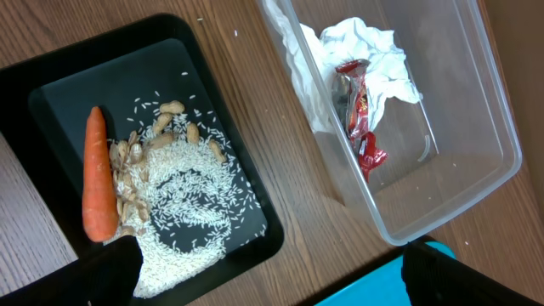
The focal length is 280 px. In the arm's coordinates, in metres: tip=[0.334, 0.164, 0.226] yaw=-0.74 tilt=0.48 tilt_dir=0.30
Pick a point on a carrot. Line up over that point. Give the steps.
Carrot: at (99, 203)
Going straight down, the gripper lands at: (221, 173)
Error right in the image: about -0.120 m
Error up in the image: about -0.024 m
Image right, in the arm's axes = (cos(yaw), sin(yaw)) = (cos(-0.74), sin(-0.74)) = (0.738, -0.674)
Image up, in the arm's axes = (-sin(yaw), cos(yaw)) = (0.674, 0.738)
Move = error right * image right + error up * image up = -0.120 * (0.738, -0.674) + (-0.024) * (0.674, 0.738) = (-0.105, 0.063) m
Goal = tip + move = (0.334, 0.164) + (-0.105, 0.063) = (0.229, 0.227) m
Distance to move = sqrt((-0.105)^2 + 0.063^2) = 0.122 m
Lined up before the move (within 0.02 m)? 0.122 >= 0.02, so no
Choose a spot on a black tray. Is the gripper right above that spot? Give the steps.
Black tray: at (44, 139)
Going straight down, the gripper lands at: (221, 173)
Error right in the image: about -0.175 m
Error up in the image: about 0.038 m
Image right, in the arm's axes = (cos(yaw), sin(yaw)) = (cos(-0.74), sin(-0.74)) = (0.738, -0.674)
Image up, in the arm's axes = (-sin(yaw), cos(yaw)) = (0.674, 0.738)
Move = error right * image right + error up * image up = -0.175 * (0.738, -0.674) + 0.038 * (0.674, 0.738) = (-0.104, 0.146) m
Goal = tip + move = (0.334, 0.164) + (-0.104, 0.146) = (0.230, 0.310) m
Distance to move = sqrt((-0.104)^2 + 0.146^2) = 0.179 m
Lined up (within 0.02 m)? 0.179 >= 0.02, so no
